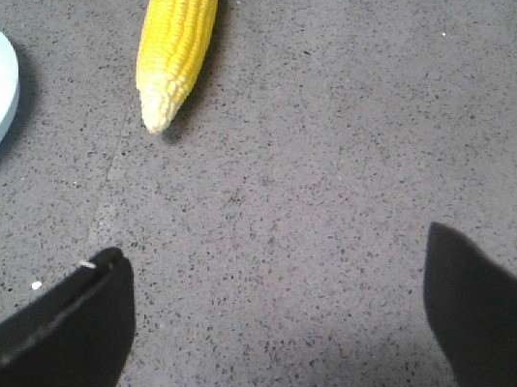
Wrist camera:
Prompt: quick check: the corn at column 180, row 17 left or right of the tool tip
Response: left

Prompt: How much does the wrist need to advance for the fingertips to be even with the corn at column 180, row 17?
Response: 9.3 inches

